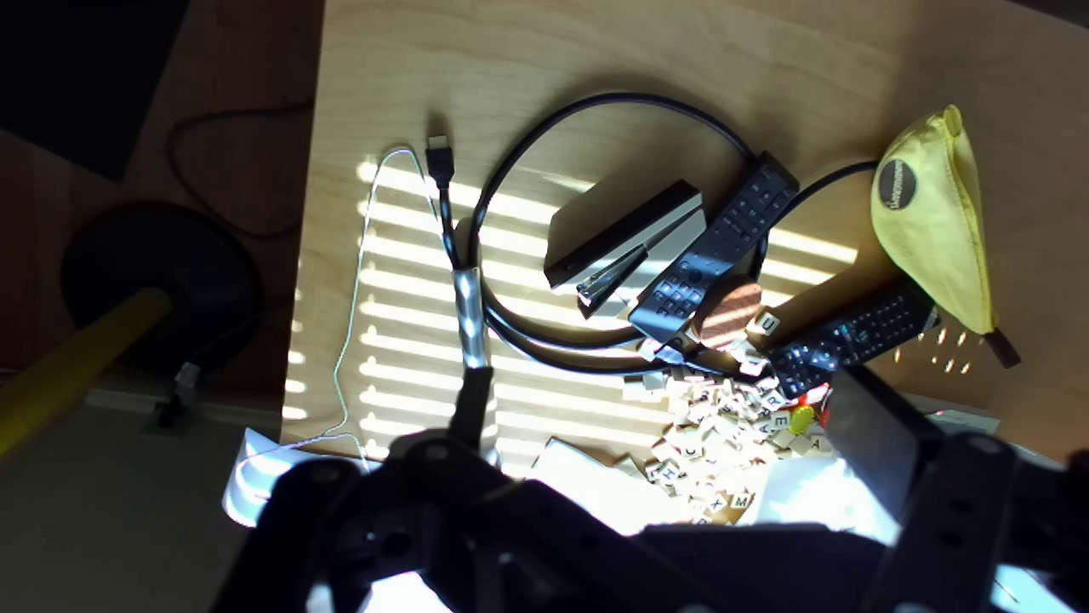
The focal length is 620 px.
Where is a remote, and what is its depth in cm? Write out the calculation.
Location: (670, 299)
Edge pixels: (643, 332), (784, 169)
Size in pixels = sqrt((784 - 643)^2 + (332 - 169)^2) = 216 px
Physical size ≈ 17.6 cm
Distance from the camera = focal length * physical size / size in pixels = 620 * 17.6 / 216 = 50.5 cm
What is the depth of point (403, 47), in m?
0.455
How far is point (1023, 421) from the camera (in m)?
0.681
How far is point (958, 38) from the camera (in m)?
0.505
